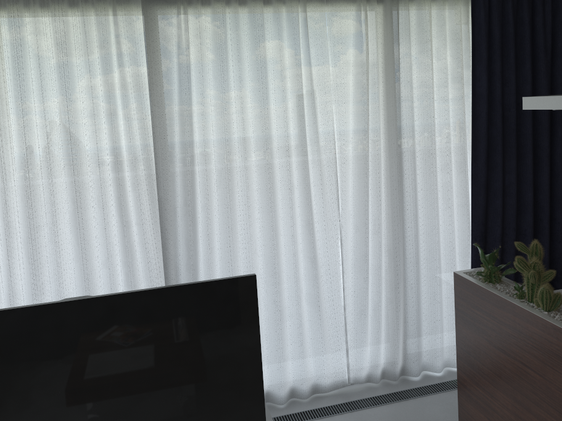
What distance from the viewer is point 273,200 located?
10.9ft

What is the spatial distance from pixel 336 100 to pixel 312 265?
1038 millimetres

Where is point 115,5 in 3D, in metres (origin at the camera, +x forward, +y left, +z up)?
(2.92, 0.92, 1.13)

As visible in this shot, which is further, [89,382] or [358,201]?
[358,201]

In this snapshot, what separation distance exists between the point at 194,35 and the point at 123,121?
64 cm

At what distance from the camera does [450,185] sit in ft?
11.9

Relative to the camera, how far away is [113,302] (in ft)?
6.22

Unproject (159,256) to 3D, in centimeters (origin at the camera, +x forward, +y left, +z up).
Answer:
(327, 72, -27)

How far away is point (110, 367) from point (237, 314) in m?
0.46

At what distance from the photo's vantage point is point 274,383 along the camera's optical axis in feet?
11.7

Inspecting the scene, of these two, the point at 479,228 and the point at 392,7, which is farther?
the point at 479,228

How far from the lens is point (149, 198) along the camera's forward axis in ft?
10.5

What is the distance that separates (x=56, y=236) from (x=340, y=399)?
79.2 inches

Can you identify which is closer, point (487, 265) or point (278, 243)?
point (487, 265)

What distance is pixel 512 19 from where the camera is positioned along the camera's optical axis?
3.45 m

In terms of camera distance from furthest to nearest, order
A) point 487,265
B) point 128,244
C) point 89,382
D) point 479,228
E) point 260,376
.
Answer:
point 479,228, point 128,244, point 487,265, point 260,376, point 89,382

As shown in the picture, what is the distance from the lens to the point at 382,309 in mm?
3679

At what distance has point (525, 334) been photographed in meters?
2.39

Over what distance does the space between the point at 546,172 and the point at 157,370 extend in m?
2.94

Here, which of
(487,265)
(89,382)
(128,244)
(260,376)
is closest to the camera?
(89,382)

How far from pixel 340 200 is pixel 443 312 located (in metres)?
1.12

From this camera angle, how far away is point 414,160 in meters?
3.53

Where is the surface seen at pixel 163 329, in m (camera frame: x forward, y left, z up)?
(1.96, 0.41, -0.41)
